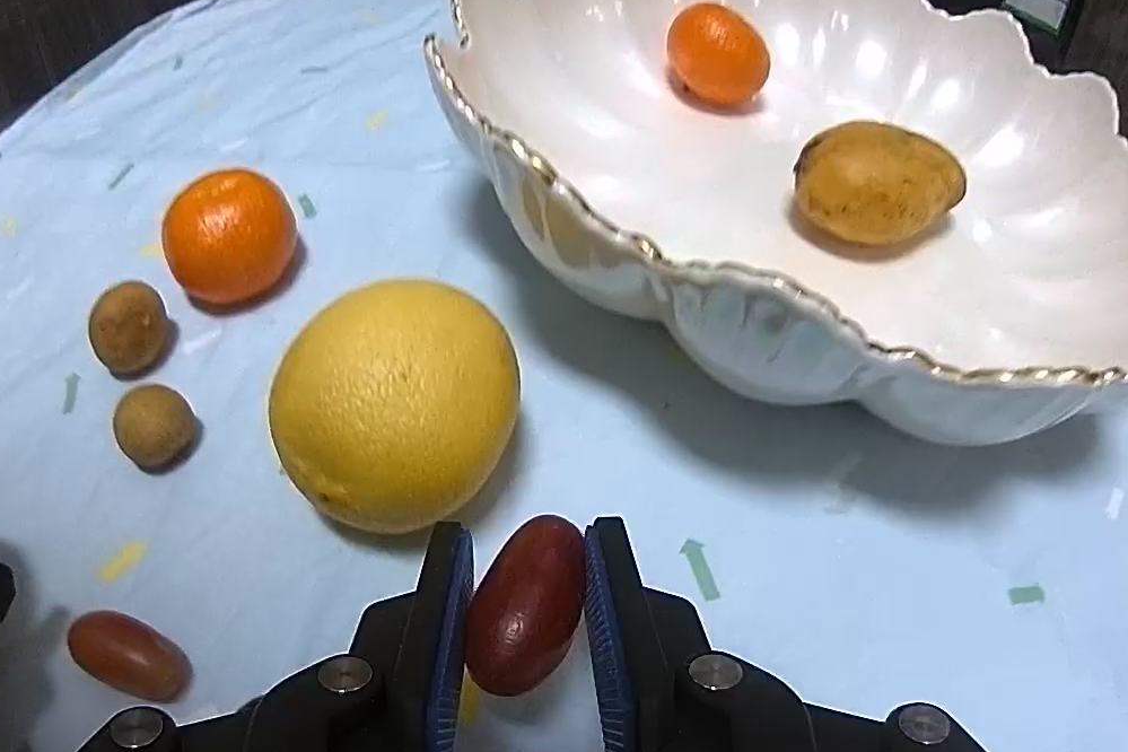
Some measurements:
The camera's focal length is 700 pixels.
Once the photo is flipped left to right, which side of the frame holds the white scalloped bowl near (1045, 306), right or left?
Answer:
left
Nudging the white scalloped bowl near (1045, 306) so it sits further from the image's vertical centre line means moving it which way, right or left?
Answer:
right
